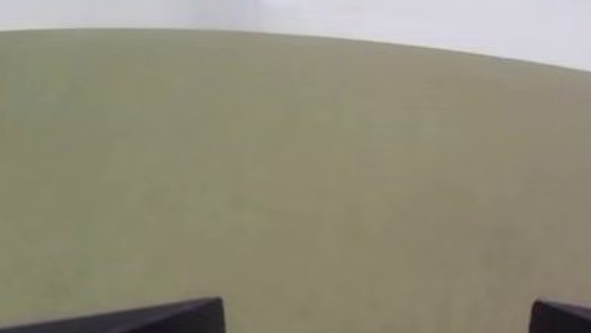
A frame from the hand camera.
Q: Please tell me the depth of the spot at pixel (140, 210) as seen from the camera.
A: 327 mm
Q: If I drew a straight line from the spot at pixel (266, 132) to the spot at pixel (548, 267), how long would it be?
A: 210 mm
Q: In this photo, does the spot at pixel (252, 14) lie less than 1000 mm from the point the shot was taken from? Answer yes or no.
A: yes
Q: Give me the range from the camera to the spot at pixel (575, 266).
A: 305 mm
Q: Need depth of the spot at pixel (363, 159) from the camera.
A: 341 mm
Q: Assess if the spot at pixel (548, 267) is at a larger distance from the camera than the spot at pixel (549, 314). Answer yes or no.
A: yes
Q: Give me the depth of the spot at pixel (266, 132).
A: 350 mm
